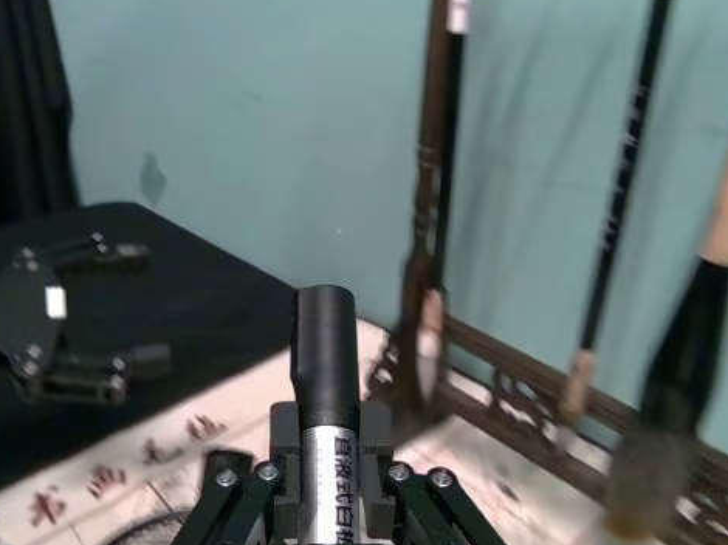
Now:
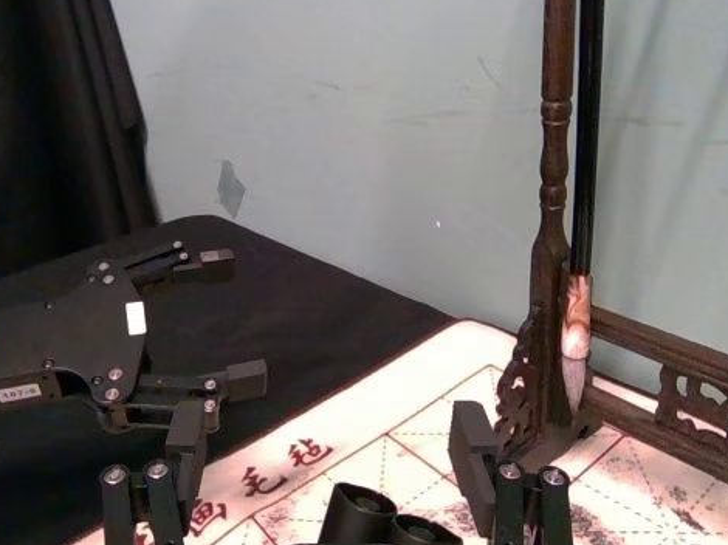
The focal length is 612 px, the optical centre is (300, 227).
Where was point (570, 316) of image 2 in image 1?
[426, 323]
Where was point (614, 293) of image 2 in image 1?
[476, 299]
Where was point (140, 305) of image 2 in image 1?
[60, 291]
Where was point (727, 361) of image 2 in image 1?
[536, 365]
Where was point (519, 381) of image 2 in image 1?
[387, 375]
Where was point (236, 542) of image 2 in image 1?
[132, 505]
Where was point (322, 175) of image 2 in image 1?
[240, 176]
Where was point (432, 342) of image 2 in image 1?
hidden
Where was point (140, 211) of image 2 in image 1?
[62, 191]
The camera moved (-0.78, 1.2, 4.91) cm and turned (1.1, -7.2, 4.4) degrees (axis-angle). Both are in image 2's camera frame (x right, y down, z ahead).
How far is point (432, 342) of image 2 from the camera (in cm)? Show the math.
Match in image 1: hidden, so can't triangulate
Depth ≈ 46.1 cm
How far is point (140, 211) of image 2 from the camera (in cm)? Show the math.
Match in image 1: (62, 191)
Lens distortion: small
Corrected for the turn = (62, 191) rotated by (-1.1, 7.2, -4.4) degrees = (145, 219)
Disparity in y = 219 − 211 = 8 px, too small to triangulate
Depth ≈ 91.1 cm
